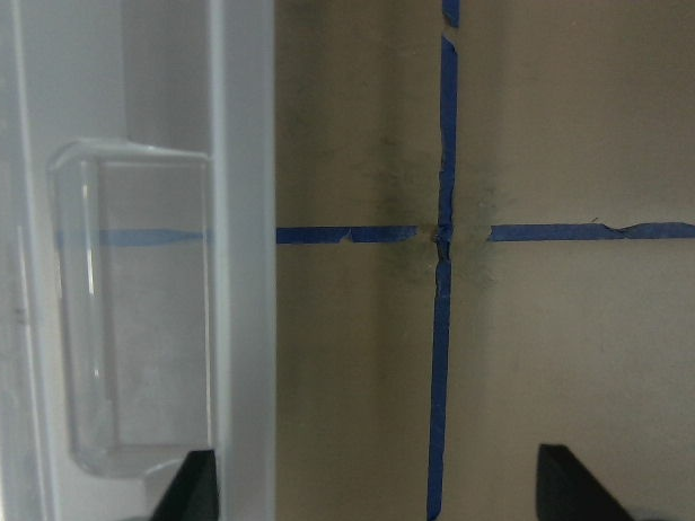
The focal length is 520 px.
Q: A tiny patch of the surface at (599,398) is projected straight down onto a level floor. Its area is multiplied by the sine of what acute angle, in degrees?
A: 90
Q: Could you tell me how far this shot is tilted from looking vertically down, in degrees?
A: 10
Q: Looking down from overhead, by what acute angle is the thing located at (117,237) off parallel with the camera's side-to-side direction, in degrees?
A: 1
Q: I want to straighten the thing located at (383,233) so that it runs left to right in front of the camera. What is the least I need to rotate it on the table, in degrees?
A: 1
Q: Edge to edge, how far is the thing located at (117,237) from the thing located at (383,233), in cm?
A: 4.4
